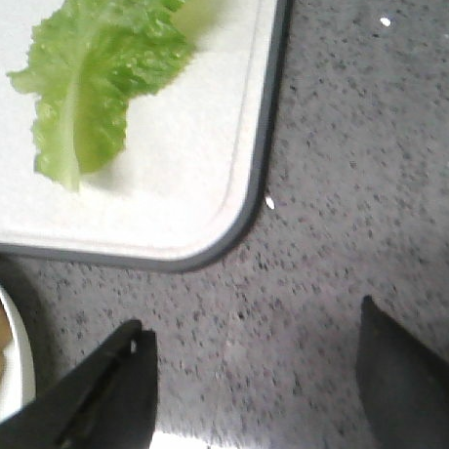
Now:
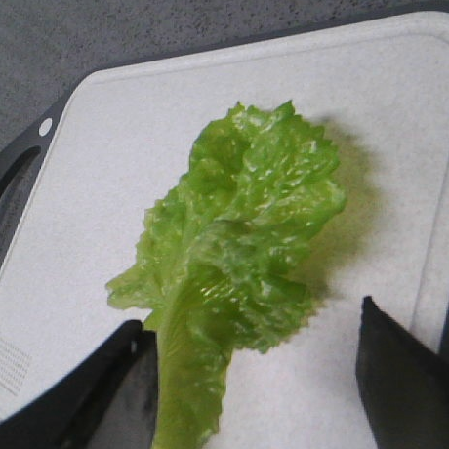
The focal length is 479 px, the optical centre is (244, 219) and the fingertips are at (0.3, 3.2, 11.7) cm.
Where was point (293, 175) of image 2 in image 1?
out of view
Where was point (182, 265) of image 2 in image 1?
[82, 43]
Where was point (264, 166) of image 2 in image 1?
out of view
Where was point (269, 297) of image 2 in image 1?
[162, 35]
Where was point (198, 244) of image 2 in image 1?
[102, 14]
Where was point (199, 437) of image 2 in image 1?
[111, 151]
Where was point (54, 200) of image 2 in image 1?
out of view
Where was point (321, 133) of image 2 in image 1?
out of view
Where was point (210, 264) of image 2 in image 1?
[114, 24]
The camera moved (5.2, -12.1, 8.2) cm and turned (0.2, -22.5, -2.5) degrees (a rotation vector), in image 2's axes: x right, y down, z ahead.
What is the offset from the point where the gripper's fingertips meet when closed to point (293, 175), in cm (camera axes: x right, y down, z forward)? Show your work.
Match in image 1: out of view, so can't triangulate
Estimated depth ≈ 17.6 cm
Right of the camera = (x − centre x) × depth ÷ focal length = (293 − 244) × 17.6 ÷ 479 = 1.8 cm
Down from the camera = (y − centre y) × depth ÷ focal length = (175 − 219) × 17.6 ÷ 479 = -1.6 cm
Offset = (right, down, depth) − fingertips = (1.8, -1.6, 17.6) − (0.3, 3.2, 11.7) = (1.5, -4.8, 5.9) cm
Between the fingers? no
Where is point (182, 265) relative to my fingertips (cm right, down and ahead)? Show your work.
Match in image 1: (82, 43)
Lens distortion: small
Corrected for the turn = (82, 43) rotated by (-0.2, 22.5, 2.5) degrees = (283, 51)
Parallax in y = 51 − 265 = -214 px
Pixels from centre = 51 − 219 = -168 px
Depth = (focal length × move down − pixels from centre × move ahead) ÷ parallax = (479 × (-12.1) − (-168) × 8.2) ÷ (-214) = (-5795.9 − (-1377.6)) ÷ (-214) = -4418.3 ÷ (-214) = 20.6 cm
Right of the camera = (x − centre x) × depth ÷ focal length = (182 − 244) × 20.6 ÷ 479 = -2.7 cm
Down from the camera = (y − centre y) × depth ÷ focal length = (265 − 219) × 20.6 ÷ 479 = 2.0 cm
Offset = (right, down, depth) − fingertips = (-2.7, 2.0, 20.6) − (0.3, 3.2, 11.7) = (-3.0, -1.2, 8.9) cm
Between the fingers? no
